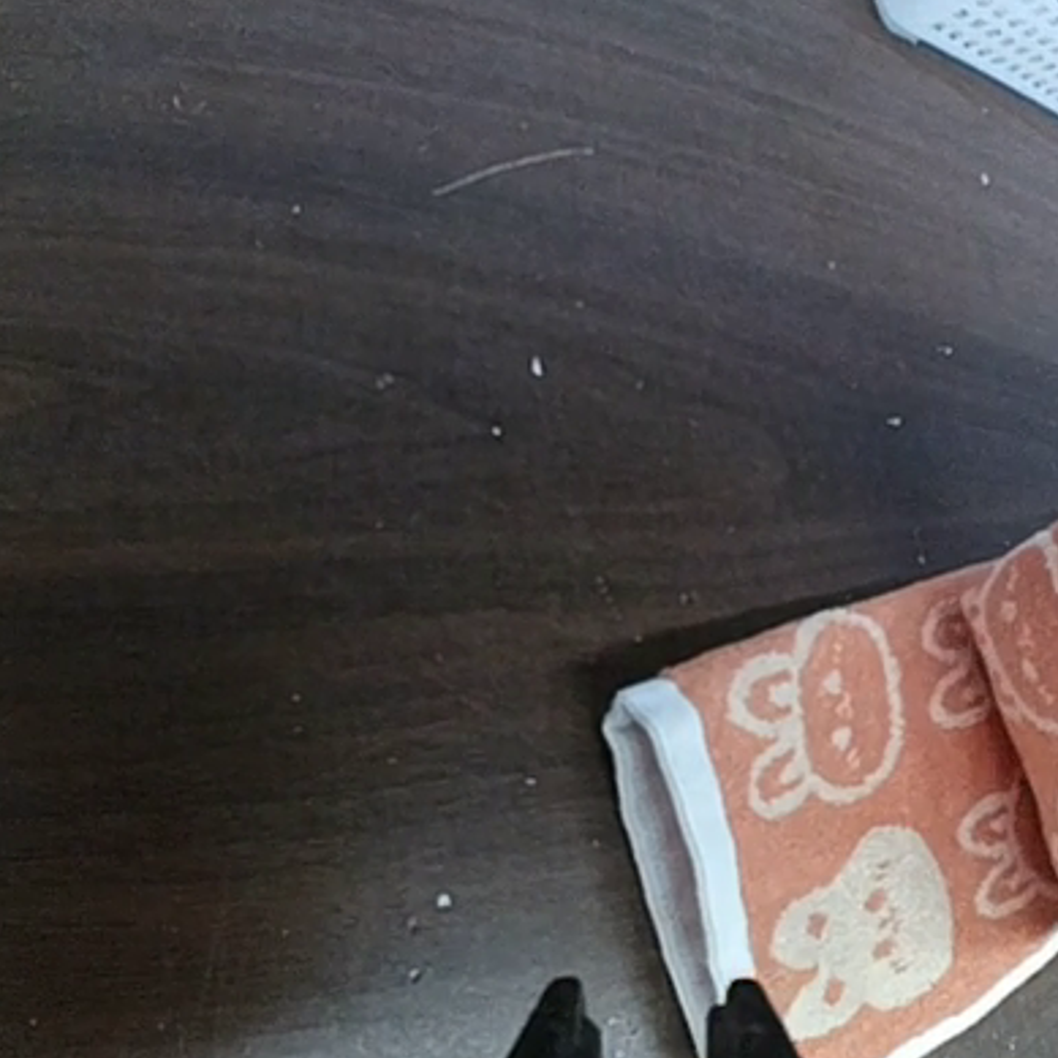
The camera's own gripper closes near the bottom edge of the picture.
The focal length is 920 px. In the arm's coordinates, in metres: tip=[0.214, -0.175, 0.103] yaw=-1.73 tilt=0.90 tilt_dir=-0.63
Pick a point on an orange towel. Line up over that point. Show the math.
Orange towel: pixel (896, 817)
Spot straight below the gripper: (423, 941)
Gap right in the image: about 0.119 m
Gap up in the image: about 0.028 m
Image right, in the arm's axes = (cos(yaw), sin(yaw)) = (cos(-1.73), sin(-1.73)) = (-0.159, -0.987)
Image up, in the arm's axes = (-sin(yaw), cos(yaw)) = (0.987, -0.159)
Move = gap right * image right + gap up * image up = 0.119 * (-0.159, -0.987) + 0.028 * (0.987, -0.159) = (0.009, -0.122) m
Target = tip + move = (0.214, -0.175) + (0.009, -0.122) = (0.223, -0.297) m
Distance to move = sqrt(0.009^2 + (-0.122)^2) = 0.122 m
Lined up to begin with (within 0.02 m)? 0.122 >= 0.02, so no
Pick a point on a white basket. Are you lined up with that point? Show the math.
White basket: pixel (1034, 1)
Spot straight below the gripper: (423, 941)
Gap right in the image: about 0.195 m
Gap up in the image: about 0.340 m
Image right, in the arm's axes = (cos(yaw), sin(yaw)) = (cos(-1.73), sin(-1.73)) = (-0.159, -0.987)
Image up, in the arm's axes = (-sin(yaw), cos(yaw)) = (0.987, -0.159)
Move = gap right * image right + gap up * image up = 0.195 * (-0.159, -0.987) + 0.340 * (0.987, -0.159) = (0.305, -0.247) m
Target = tip + move = (0.214, -0.175) + (0.305, -0.247) = (0.519, -0.422) m
Distance to move = sqrt(0.305^2 + (-0.247)^2) = 0.392 m
Lined up (within 0.02 m)? 0.392 >= 0.02, so no
